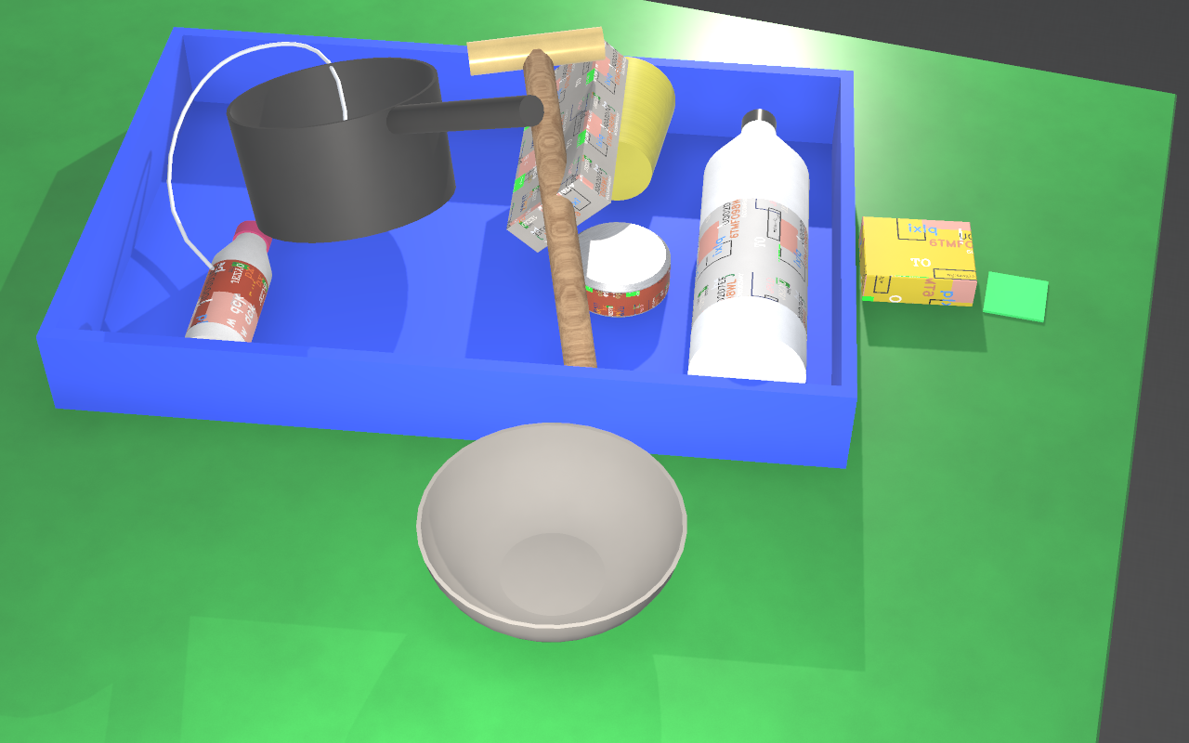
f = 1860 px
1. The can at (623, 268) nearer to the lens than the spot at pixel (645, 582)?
no
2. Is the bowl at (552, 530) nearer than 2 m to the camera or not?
yes
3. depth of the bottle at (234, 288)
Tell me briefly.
I'd say 1.44 m.
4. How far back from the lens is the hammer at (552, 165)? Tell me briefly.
1.46 m from the camera.
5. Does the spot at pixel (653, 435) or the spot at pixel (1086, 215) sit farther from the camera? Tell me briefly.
The farther one is the spot at pixel (1086, 215).
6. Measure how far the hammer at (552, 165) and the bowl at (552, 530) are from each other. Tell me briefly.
They're about 0.31 m apart.
